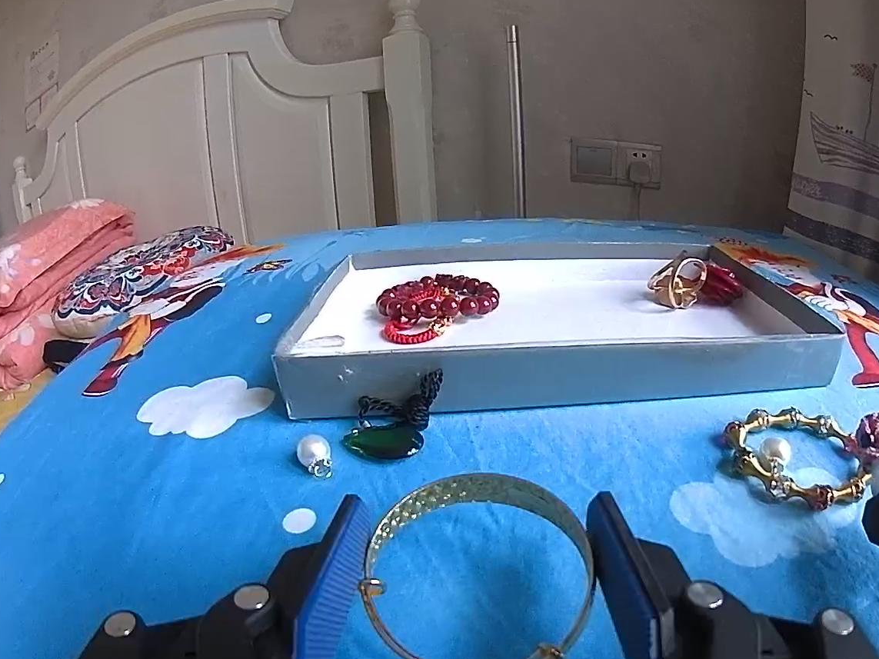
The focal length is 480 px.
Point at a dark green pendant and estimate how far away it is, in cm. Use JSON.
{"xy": [393, 441], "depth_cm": 19.0}
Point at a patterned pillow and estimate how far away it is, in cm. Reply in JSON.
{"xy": [141, 268], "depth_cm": 59.3}
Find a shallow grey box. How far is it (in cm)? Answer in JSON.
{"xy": [504, 376], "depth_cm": 20.3}
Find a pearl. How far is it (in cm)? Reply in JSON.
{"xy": [311, 449], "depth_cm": 17.9}
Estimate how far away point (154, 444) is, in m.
0.198
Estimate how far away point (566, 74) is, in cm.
73.8
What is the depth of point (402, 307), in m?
0.282
